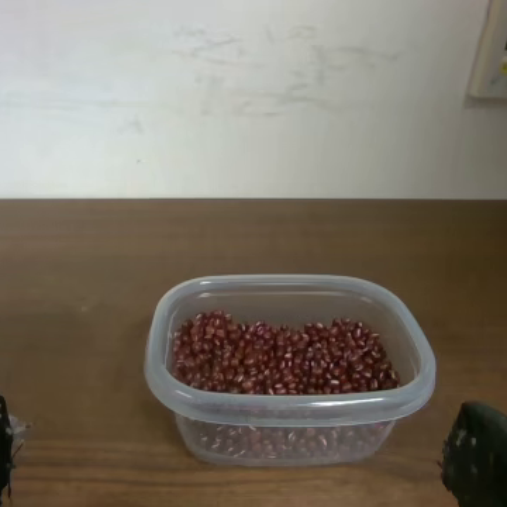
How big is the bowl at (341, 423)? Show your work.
Actual size ~ 15.5 cm
Edges: (145, 370), (434, 370)
Size in the image = 434 - 145 = 289 px
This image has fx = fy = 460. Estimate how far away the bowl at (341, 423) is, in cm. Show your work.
Distance from the camera = focal length * actual size / size in the image = 460 * 15.5 / 289 = 24.7 cm
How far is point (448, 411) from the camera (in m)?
0.32
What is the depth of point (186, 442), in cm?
27.0
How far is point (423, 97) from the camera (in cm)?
57.7
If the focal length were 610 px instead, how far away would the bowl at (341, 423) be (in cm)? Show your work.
Distance from the camera = focal length * actual size / size in the image = 610 * 15.5 / 289 = 32.7 cm
